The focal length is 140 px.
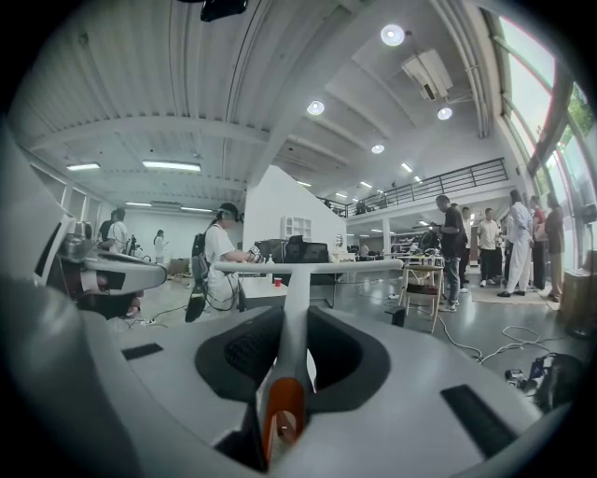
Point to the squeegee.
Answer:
(297, 277)

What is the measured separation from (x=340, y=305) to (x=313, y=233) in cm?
290.4

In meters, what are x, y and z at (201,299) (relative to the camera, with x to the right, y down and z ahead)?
(-0.882, 0.556, 1.087)

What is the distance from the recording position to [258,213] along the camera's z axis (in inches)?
140.87

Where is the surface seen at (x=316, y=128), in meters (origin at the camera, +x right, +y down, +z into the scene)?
(0.743, -4.605, 5.066)

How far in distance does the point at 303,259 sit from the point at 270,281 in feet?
2.922

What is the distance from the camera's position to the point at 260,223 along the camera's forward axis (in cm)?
371.7

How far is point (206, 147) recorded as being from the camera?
6.791 feet

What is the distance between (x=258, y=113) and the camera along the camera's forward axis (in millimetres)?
1522

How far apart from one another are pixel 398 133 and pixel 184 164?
741.2 centimetres

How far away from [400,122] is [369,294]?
6.335 meters

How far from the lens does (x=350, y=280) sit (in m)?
3.675

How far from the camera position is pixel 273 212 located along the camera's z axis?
3.989 meters

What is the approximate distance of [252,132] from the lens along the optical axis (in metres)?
1.749

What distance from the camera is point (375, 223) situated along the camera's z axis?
6113 millimetres

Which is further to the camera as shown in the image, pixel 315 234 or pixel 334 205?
pixel 334 205

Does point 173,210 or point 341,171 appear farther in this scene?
point 341,171

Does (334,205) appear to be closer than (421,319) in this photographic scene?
No
